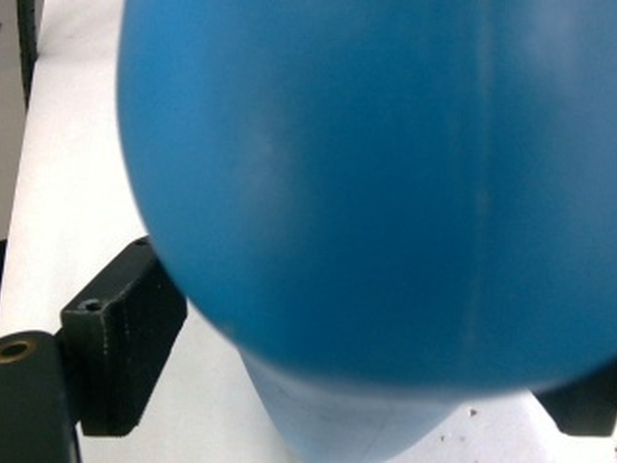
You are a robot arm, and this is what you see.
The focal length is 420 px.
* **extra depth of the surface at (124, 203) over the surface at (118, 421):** 0.15 metres
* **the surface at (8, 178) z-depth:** 1.06 metres
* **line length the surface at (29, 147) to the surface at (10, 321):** 0.11 metres
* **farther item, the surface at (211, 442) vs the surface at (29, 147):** the surface at (29, 147)
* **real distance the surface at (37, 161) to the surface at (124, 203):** 0.07 metres
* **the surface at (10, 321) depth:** 0.19 metres
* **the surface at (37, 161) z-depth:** 0.24 metres
